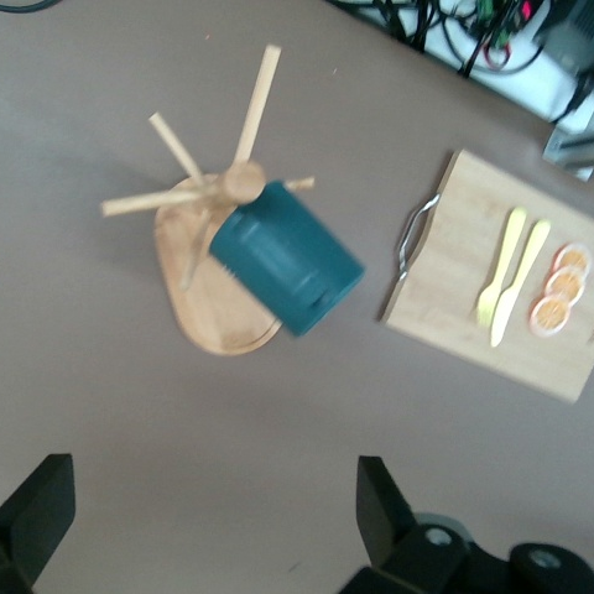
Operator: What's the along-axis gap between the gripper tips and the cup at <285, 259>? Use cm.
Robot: 16.3 cm
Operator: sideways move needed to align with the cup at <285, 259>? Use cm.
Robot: right 3.7 cm
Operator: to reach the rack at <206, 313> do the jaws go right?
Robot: no
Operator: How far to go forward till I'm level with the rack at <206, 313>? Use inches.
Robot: 16.4 in
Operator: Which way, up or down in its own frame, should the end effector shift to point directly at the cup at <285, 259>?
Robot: up
